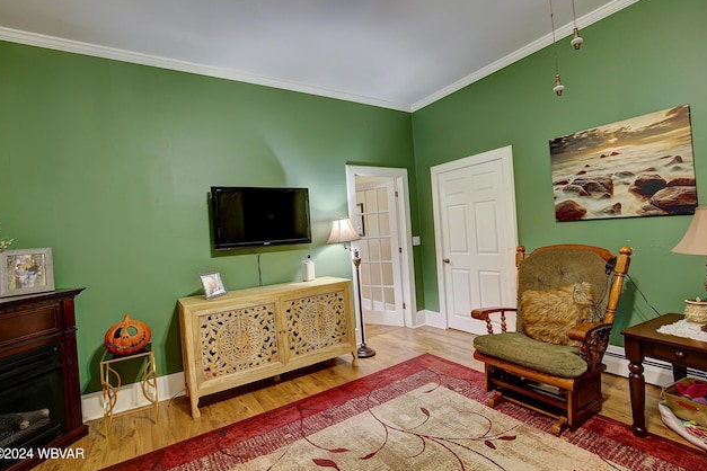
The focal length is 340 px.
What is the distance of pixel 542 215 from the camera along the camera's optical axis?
10.6 feet

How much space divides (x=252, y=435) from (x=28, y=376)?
141 centimetres

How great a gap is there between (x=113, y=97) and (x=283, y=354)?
8.29ft

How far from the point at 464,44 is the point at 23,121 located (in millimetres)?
3545

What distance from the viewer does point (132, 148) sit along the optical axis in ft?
9.31

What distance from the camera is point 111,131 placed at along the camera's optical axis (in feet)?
9.05

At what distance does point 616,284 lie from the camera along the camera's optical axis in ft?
7.17

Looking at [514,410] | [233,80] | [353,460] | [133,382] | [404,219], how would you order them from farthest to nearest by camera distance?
[404,219] > [233,80] > [133,382] > [514,410] > [353,460]

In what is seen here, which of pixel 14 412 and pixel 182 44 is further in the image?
pixel 182 44

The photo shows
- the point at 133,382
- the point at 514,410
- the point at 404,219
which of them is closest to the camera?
the point at 514,410

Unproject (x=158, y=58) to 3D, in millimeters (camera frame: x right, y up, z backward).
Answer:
(-1667, 1518, -2927)

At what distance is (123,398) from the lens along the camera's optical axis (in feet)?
8.86

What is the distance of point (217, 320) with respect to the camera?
8.71 feet

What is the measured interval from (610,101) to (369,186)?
276cm

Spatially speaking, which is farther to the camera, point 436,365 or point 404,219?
point 404,219

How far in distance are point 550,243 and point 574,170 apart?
2.25ft

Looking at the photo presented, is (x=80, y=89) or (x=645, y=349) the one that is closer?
(x=645, y=349)

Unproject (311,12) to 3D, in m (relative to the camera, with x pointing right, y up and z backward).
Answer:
(-0.30, 1.61, -2.48)

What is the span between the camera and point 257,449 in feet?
6.82

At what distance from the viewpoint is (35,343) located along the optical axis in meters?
2.16

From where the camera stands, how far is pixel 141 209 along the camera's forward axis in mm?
2861

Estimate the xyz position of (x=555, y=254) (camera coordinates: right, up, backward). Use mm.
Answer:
(1543, -142, -2623)

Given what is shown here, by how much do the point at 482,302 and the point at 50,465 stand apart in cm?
375
